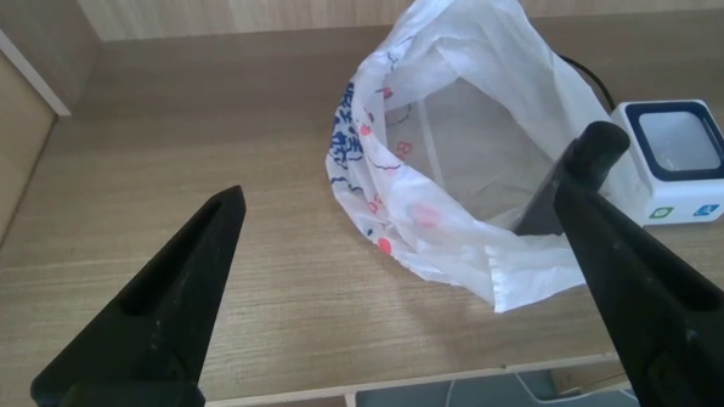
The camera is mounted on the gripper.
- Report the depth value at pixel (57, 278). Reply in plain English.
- The depth is 34.3 centimetres.
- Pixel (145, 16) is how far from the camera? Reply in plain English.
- It's 50.1 centimetres away.
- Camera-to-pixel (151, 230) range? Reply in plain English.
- The camera is 36.9 centimetres from pixel (151, 230).
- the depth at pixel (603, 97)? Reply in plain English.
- Pixel (603, 97) sits about 49.0 centimetres away.
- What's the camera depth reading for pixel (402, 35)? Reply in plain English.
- It's about 40.9 centimetres away.
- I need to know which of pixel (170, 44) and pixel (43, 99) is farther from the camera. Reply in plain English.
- Pixel (170, 44), by depth.
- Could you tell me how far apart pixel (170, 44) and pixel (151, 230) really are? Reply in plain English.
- It comes to 27.7 centimetres.
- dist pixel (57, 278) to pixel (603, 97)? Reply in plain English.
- It comes to 60.3 centimetres.
